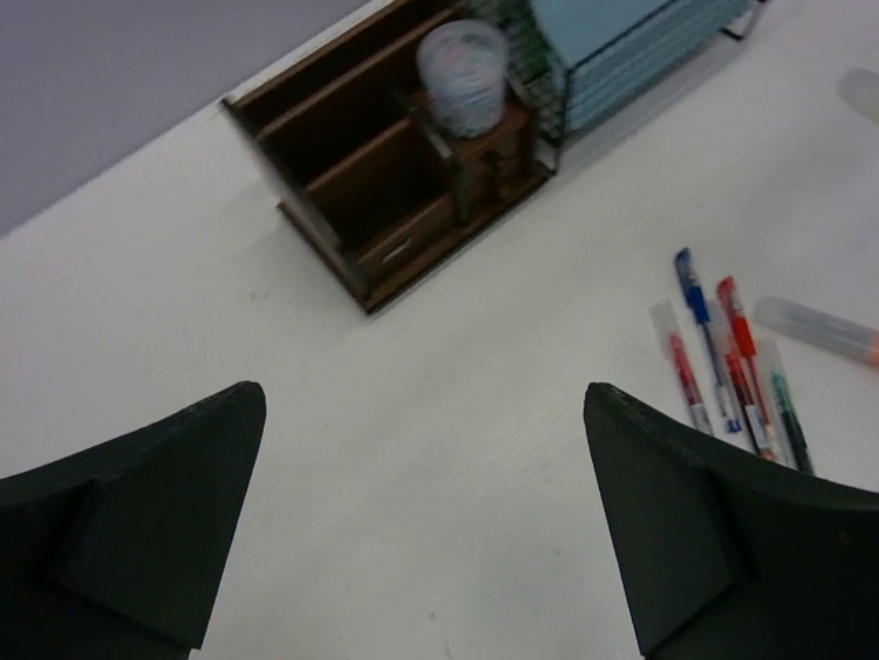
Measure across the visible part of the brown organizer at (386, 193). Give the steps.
Real size ≈ 17.7 cm
Opposite edges: (322, 47), (467, 240)
Size in the image = sqrt((467 - 322)^2 + (240 - 47)^2) = 241 px
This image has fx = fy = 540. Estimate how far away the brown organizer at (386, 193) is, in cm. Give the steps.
Depth = focal length * real size / size in the image = 540 * 17.7 / 241 = 39.7 cm
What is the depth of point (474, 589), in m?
0.36
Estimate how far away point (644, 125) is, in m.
0.49
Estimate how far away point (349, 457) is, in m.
0.40
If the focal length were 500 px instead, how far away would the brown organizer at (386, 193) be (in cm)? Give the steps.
Depth = focal length * real size / size in the image = 500 * 17.7 / 241 = 36.7 cm
